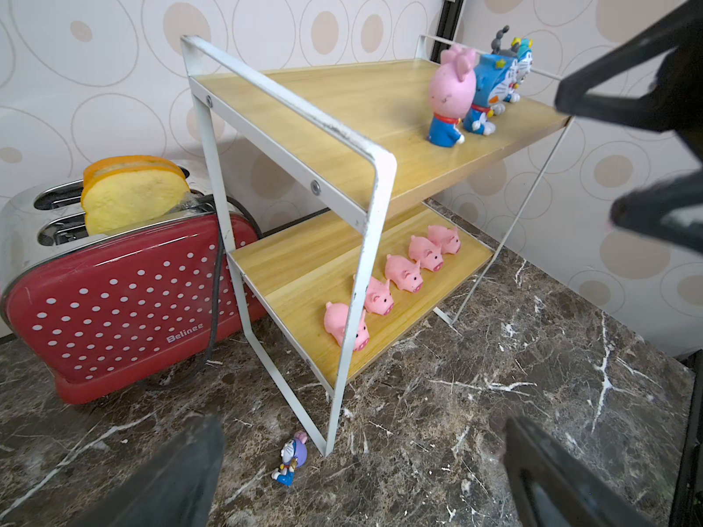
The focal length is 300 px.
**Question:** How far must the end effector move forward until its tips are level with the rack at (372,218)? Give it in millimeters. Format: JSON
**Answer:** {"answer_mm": 64}

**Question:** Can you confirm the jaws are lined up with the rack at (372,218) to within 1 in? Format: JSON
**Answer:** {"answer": false}

